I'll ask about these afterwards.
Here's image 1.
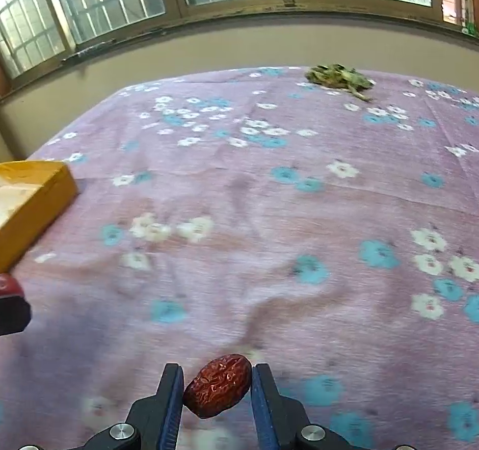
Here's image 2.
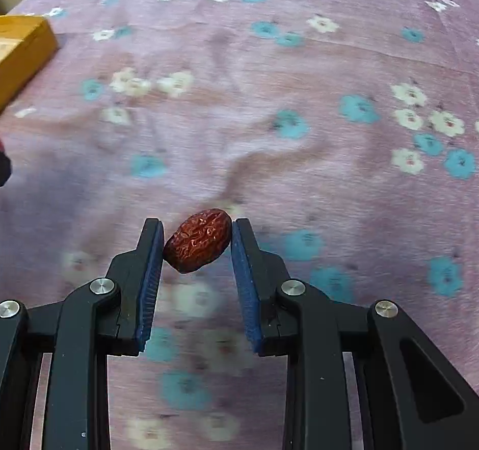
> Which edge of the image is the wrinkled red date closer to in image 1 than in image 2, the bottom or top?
Bottom.
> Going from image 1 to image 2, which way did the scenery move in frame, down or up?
Up.
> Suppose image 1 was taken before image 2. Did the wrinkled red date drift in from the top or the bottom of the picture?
The bottom.
